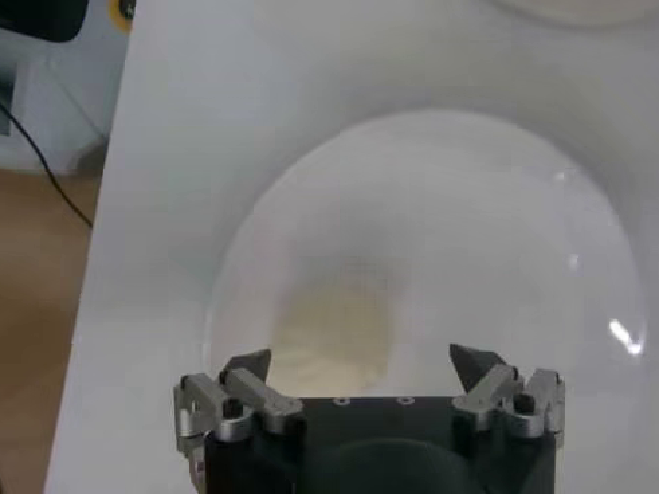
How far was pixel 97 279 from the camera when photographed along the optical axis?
0.936ft

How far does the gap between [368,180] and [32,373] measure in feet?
3.370

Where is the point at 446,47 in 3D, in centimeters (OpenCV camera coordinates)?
(8.4, -14.3, 31.6)

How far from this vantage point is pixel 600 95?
33.4 cm

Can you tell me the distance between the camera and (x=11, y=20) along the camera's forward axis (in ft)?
2.328

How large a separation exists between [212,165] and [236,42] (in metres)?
0.083

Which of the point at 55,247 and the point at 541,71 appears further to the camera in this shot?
the point at 55,247

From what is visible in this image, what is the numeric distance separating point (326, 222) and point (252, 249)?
52 mm

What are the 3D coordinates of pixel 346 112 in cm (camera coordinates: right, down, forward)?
(1.2, -9.3, 30.6)

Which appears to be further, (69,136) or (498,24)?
(69,136)

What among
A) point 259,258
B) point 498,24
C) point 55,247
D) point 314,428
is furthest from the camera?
point 55,247

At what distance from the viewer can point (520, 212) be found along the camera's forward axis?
31.3cm

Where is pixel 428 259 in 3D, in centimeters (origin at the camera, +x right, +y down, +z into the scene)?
(7.0, 0.9, 31.1)

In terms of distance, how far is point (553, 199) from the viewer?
0.310m

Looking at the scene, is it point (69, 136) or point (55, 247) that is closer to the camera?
point (69, 136)

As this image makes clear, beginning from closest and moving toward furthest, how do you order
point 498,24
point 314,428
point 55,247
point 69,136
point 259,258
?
point 314,428, point 259,258, point 498,24, point 69,136, point 55,247

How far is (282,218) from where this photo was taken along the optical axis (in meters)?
0.285

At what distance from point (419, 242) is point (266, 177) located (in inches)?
4.49

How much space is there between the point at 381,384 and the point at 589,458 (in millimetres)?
180

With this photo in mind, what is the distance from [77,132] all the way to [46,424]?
66.8 centimetres

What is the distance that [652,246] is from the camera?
0.343 metres

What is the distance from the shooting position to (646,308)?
13.51 inches

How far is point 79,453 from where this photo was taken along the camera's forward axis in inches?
11.24
